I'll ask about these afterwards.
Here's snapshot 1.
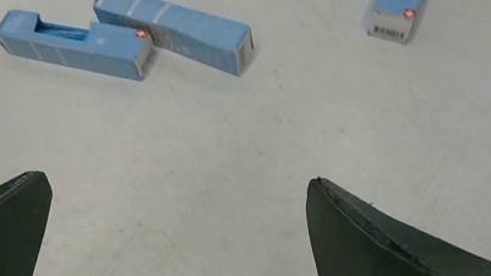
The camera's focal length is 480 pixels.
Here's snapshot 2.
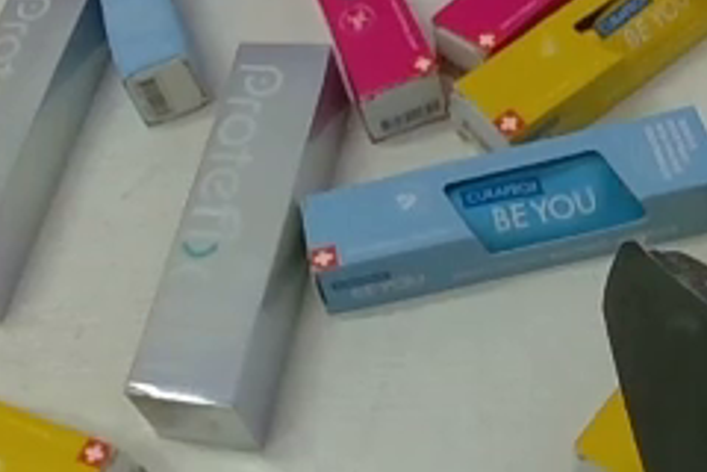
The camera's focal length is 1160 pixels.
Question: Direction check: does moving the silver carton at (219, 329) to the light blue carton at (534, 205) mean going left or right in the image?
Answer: Right.

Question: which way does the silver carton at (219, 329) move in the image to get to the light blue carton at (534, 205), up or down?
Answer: Up.

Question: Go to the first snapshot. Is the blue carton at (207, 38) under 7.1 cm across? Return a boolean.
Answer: True

